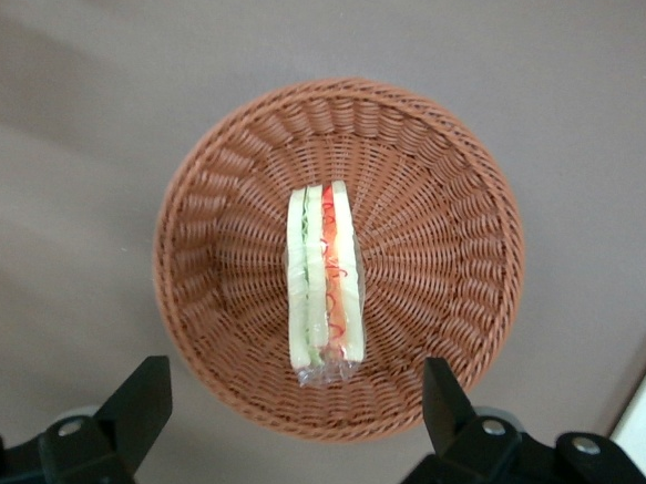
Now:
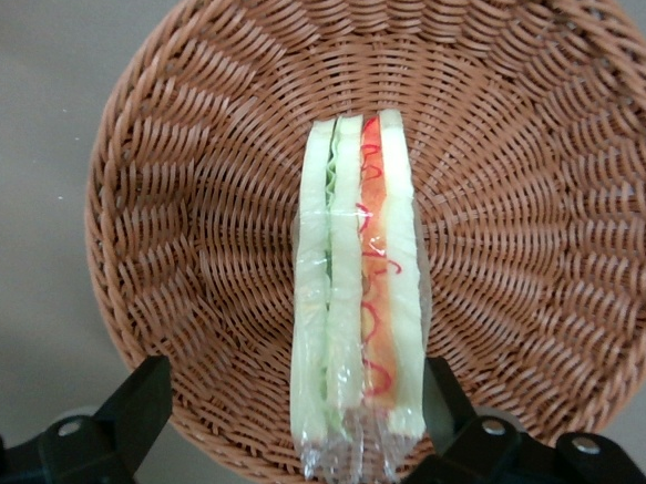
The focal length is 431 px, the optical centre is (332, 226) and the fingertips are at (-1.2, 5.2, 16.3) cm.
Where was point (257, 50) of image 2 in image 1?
[255, 149]
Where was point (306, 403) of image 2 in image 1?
[298, 347]
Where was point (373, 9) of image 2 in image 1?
[324, 122]
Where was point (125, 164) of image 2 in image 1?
[178, 224]
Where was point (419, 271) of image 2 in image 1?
[357, 274]
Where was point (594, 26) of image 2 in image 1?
[446, 131]
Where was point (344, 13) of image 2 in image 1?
[306, 125]
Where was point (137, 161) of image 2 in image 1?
[185, 221]
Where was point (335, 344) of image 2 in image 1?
[311, 314]
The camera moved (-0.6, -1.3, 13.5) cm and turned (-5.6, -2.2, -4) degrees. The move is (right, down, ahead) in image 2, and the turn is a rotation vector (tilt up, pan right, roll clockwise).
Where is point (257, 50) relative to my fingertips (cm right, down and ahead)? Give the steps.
In image 1: (255, 149)
Lens distortion: small
Corrected for the turn = (255, 149) rotated by (5.6, 2.2, 4) degrees = (278, 100)
Parallax in y = 100 - 50 = 50 px
Pixels from centre = 100 - 226 = -126 px
Depth = (focal length · move down - pixels from centre · move ahead) / parallax = (431 · (-1.3) - (-126) · 13.5) / 50 = (-560.3 - (-1701)) / 50 = 1140.7 / 50 = 22.8 cm
Right of the camera = (x - centre x) · depth / focal length = (257 - 332) · 22.8 / 431 = -4.0 cm
Down from the camera = (y - centre y) · depth / focal length = (50 - 226) · 22.8 / 431 = -9.3 cm
From the fingertips = (right, down, depth) - fingertips = (-4.0, -9.3, 22.8) - (-1.2, 5.2, 16.3) = (-2.8, -14.5, 6.5) cm
Is that point where the fingertips would close? no
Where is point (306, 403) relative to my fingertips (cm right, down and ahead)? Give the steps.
In image 1: (298, 347)
Lens distortion: small
Corrected for the turn = (298, 347) rotated by (5.6, 2.2, 4) degrees = (308, 300)
Parallax in y = 300 - 403 = -103 px
Pixels from centre = 300 - 226 = 74 px
Depth = (focal length · move down - pixels from centre · move ahead) / parallax = (431 · (-1.3) - 74 · 13.5) / (-103) = (-560.3 - 999) / (-103) = -1559.3 / (-103) = 15.1 cm
Right of the camera = (x - centre x) · depth / focal length = (306 - 332) · 15.1 / 431 = -0.9 cm
Down from the camera = (y - centre y) · depth / focal length = (403 - 226) · 15.1 / 431 = 6.2 cm
From the fingertips = (right, down, depth) - fingertips = (-0.9, 6.2, 15.1) - (-1.2, 5.2, 16.3) = (0.3, 1.0, -1.2) cm
Is that point where the fingertips would close? yes
